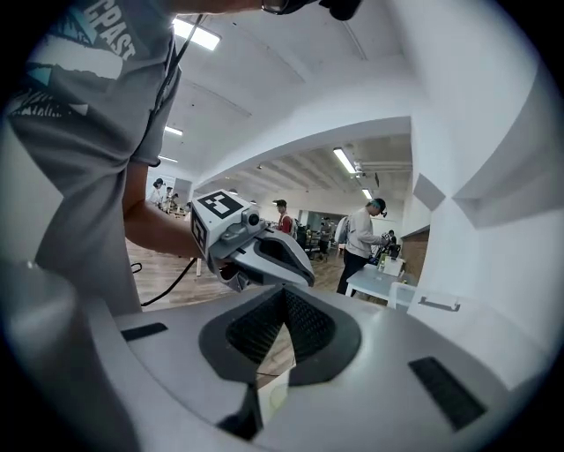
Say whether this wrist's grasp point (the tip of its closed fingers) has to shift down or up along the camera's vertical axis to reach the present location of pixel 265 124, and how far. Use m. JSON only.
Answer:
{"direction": "up", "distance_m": 1.634}

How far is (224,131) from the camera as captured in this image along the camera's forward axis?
116.22 inches

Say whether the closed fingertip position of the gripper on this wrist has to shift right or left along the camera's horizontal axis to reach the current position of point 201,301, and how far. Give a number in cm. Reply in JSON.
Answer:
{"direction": "left", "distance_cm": 104.3}

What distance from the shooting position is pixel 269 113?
1795 mm

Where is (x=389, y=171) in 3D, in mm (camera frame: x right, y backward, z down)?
(2243, -2306, -1110)

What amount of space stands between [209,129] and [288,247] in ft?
13.914

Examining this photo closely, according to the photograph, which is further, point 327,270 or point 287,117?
point 327,270

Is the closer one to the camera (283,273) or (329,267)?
(283,273)

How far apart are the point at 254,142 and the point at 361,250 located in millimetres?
2335

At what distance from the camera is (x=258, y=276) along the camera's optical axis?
0.151m

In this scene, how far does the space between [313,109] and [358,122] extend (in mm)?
620

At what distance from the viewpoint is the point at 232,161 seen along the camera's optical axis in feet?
8.449

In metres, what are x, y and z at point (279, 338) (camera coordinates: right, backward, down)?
(-0.044, -1.132, 1.194)

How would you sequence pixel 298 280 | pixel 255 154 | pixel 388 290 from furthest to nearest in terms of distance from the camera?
pixel 255 154, pixel 388 290, pixel 298 280

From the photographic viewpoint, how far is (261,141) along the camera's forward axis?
5.983 feet

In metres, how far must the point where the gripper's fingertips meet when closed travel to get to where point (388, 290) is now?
1.454

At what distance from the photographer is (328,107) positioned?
3.417 ft

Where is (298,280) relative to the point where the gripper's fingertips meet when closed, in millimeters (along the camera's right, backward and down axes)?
(23, -37, 11)

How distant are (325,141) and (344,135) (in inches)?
8.60

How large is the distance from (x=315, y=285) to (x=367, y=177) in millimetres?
2932

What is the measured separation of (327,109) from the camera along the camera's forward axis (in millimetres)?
1047

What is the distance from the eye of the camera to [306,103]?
1251 millimetres

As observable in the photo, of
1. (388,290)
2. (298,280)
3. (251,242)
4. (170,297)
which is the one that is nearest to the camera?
(298,280)

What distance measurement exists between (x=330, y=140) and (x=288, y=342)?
2.095m

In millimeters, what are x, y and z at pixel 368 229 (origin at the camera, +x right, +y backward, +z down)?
(1138, -1612, 85)

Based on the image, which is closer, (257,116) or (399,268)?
(399,268)

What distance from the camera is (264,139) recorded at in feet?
5.778
